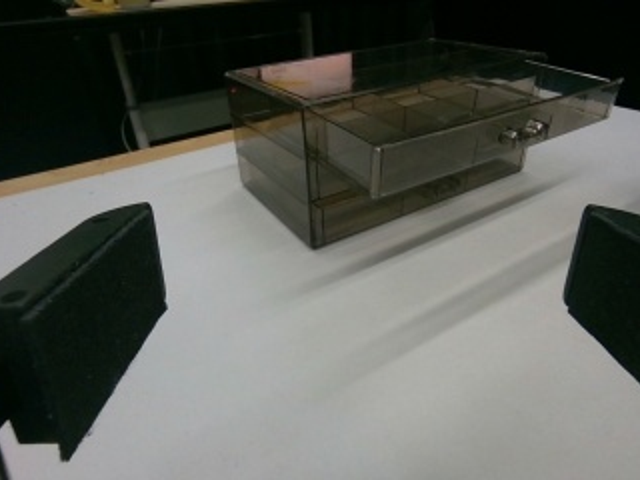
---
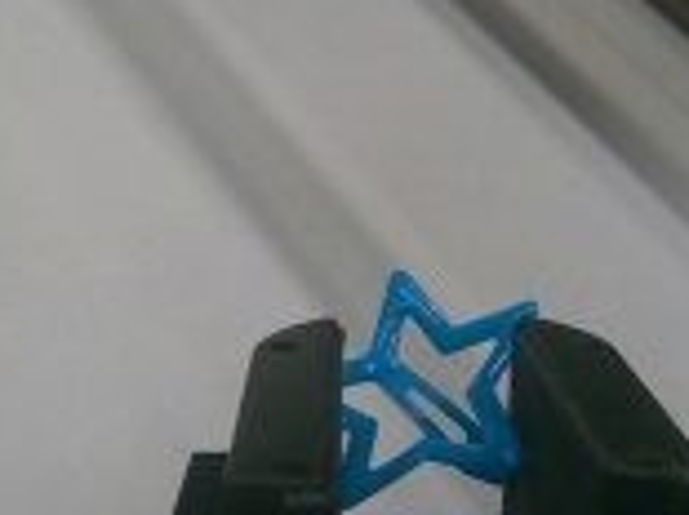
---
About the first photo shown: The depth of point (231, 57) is one hundred eighty-nine centimetres.
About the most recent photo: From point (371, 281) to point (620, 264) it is five centimetres.
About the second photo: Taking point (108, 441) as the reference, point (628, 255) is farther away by three centimetres.
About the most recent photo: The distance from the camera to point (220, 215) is nineteen centimetres.
